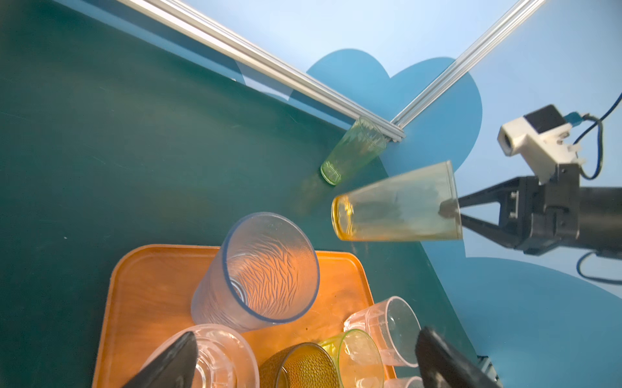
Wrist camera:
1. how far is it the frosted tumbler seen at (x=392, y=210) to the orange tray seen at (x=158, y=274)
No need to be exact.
269 mm
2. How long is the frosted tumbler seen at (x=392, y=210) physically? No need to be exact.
149 mm
